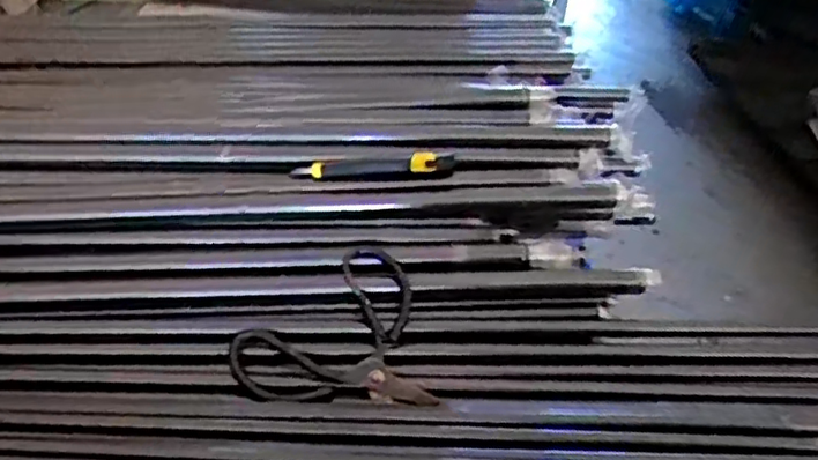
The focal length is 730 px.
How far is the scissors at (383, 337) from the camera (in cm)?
62.0
